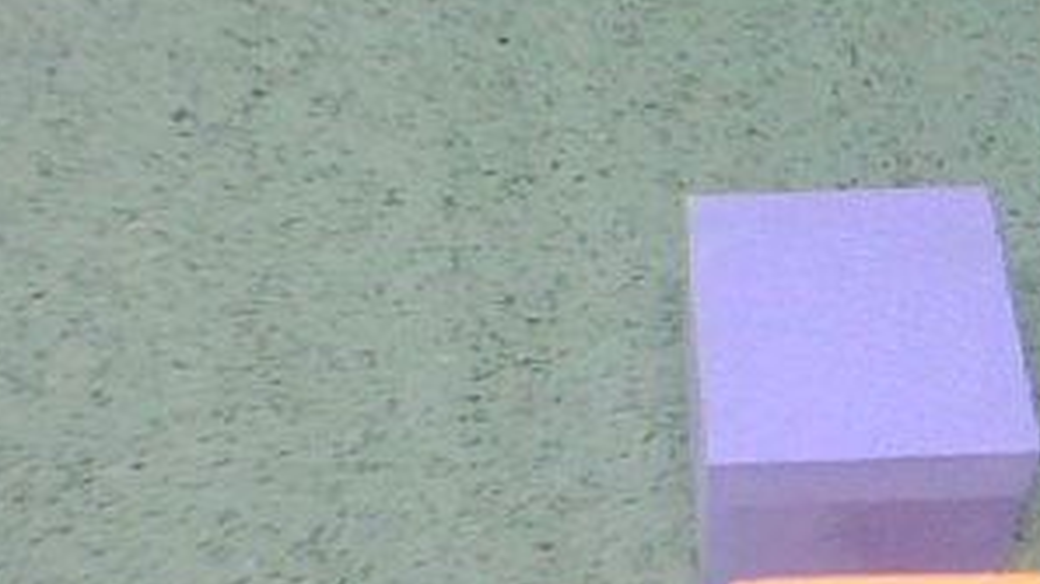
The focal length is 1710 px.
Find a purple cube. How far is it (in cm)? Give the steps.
Pixel: (866, 438)
Edge pixels: (693, 399), (1028, 374)
Span in the image = sqrt((1028 - 693)^2 + (399 - 374)^2) = 336 px
Actual span ≈ 6.1 cm
Distance = focal length * actual span / span in the image = 1710 * 6.1 / 336 = 31.0 cm
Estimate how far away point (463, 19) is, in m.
0.44
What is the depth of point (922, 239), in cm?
33.0
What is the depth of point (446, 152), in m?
0.42
